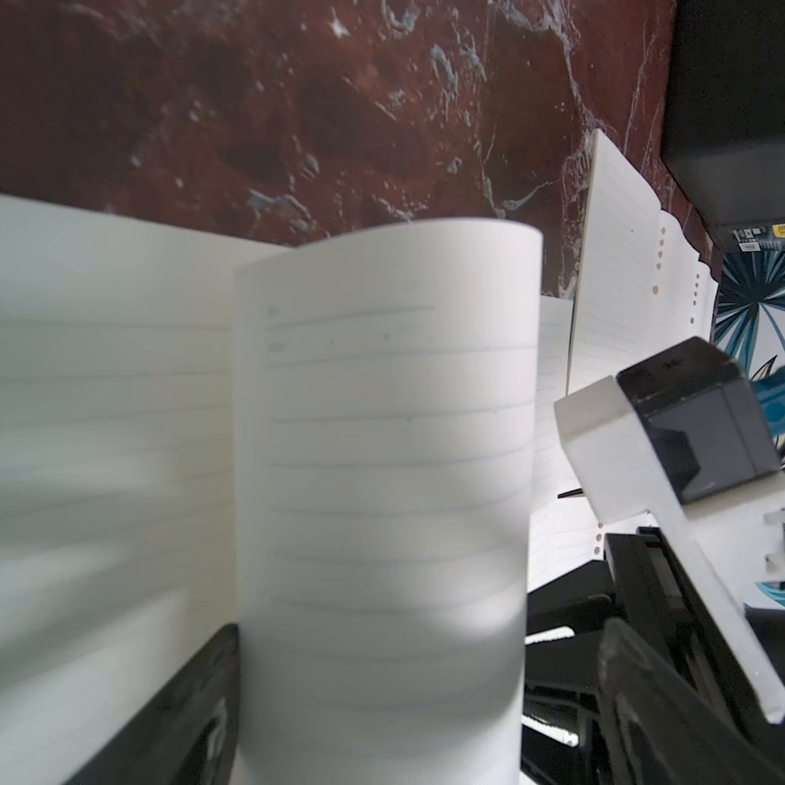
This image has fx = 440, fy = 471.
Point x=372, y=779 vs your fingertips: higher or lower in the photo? lower
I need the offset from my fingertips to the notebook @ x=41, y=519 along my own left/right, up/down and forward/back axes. 76 millimeters left, 27 millimeters up, 5 millimeters forward
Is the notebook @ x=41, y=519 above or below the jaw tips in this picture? above
